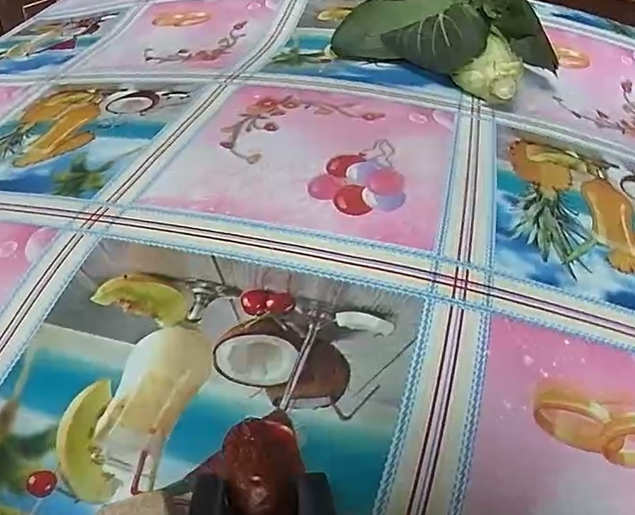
Which sits further from the lens, the spot at pixel (402, 62) or the red date at (258, 474)? Answer: the spot at pixel (402, 62)
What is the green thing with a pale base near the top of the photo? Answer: It looks like a leafy green vegetable, similar to bok choy.
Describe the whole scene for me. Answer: A table is covered with a colourful cloth printed with squares of fruit, drinks, balloons and gold rings. A leafy green vegetable lies toward the far side. At the bottom edge, a dark reddish-brown, date-like object sits between the dark tips of the gripper.
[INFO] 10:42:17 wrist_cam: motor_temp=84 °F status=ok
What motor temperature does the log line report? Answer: The log line reports a motor temperature of 84 °F.
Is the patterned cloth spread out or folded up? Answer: Spread out flat
Please tell me the depth of the spot at pixel (202, 463) as seen from the camera. Answer: 128mm
